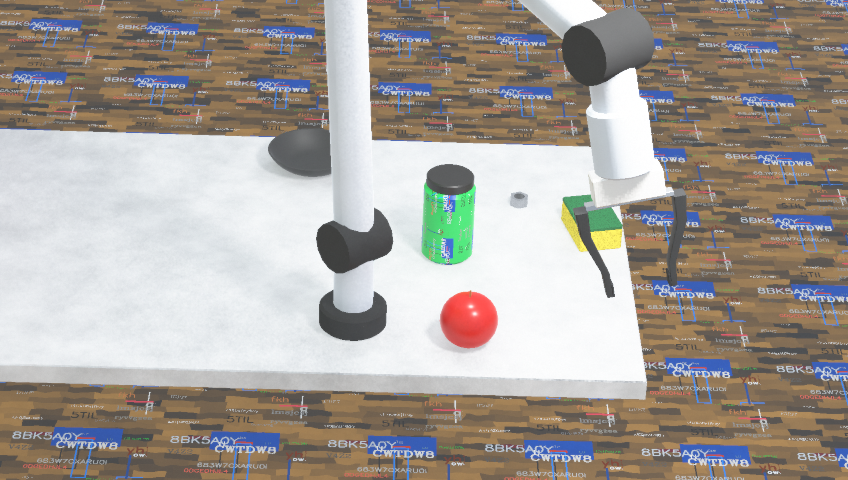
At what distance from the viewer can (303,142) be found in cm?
359.7

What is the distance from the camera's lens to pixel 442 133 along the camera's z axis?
536.8 centimetres

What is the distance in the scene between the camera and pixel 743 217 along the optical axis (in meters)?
5.08

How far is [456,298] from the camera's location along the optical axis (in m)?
3.12

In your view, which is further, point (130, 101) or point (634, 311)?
point (130, 101)

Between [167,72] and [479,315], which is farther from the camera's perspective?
[167,72]

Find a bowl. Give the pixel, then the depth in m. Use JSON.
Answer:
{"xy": [303, 152], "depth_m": 3.589}

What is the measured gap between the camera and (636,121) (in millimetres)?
2587

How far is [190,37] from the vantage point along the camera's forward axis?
5.76m

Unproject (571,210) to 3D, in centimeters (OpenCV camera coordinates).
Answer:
(21.7, -4.3, 339.4)

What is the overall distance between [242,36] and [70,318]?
267.8 centimetres

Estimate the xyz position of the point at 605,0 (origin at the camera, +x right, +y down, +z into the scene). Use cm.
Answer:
(47.6, -62.8, 603.6)

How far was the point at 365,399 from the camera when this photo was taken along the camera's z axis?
14.517 feet

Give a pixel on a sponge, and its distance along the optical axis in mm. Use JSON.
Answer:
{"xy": [599, 221], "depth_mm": 3369}

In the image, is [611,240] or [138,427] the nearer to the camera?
[611,240]

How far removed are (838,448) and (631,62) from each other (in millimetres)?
1949

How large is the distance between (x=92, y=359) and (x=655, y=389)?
1673 mm

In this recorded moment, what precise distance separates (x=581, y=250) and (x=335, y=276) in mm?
424

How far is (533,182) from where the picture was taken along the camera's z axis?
3.54 meters
